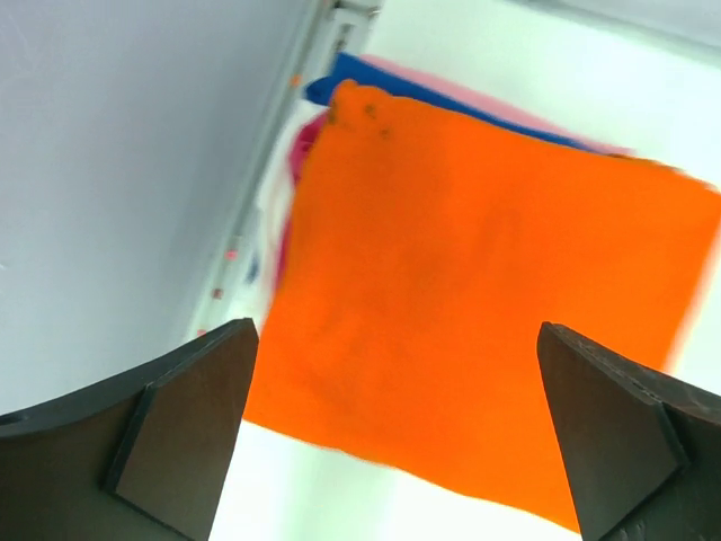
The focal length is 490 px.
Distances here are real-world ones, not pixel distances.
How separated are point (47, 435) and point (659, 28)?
43.1cm

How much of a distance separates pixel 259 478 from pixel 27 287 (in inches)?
8.92

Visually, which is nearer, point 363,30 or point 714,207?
point 714,207

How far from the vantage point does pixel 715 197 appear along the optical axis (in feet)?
0.749

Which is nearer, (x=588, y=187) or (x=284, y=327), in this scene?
(x=588, y=187)

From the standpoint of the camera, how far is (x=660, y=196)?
0.780ft

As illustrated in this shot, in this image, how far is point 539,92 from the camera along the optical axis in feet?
1.169

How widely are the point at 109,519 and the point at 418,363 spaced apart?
206 millimetres

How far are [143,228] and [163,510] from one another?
0.845 feet

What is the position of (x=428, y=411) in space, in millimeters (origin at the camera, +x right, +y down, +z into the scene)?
(38, 78, 267)

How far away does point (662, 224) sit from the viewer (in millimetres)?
236

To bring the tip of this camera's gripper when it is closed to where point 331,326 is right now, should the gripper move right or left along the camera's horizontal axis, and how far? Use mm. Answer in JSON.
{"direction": "left", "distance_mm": 27}

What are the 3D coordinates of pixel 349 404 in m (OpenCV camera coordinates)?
(-0.006, 0.076, 0.279)

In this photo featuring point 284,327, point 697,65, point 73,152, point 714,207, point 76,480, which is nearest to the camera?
point 76,480

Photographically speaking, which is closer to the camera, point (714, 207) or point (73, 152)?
point (714, 207)

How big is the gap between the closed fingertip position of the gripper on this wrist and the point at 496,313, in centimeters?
13.2

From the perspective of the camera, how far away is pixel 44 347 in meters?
0.286

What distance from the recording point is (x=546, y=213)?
0.258 meters

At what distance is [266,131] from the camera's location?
0.399 m

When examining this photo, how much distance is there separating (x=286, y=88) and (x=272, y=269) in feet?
0.540

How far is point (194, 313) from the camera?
408 millimetres

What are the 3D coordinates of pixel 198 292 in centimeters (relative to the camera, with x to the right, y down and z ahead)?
(-13.0, 1.8, 40.6)

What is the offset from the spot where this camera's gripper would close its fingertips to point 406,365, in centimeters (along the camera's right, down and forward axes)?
(1.6, 3.5, 12.4)

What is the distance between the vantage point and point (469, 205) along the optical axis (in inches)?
10.67

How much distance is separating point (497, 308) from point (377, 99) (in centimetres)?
14.0

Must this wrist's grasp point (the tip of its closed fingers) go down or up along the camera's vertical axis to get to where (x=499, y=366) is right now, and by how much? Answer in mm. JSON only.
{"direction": "down", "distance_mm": 34}

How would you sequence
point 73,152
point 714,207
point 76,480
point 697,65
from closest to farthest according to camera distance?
point 76,480, point 714,207, point 73,152, point 697,65
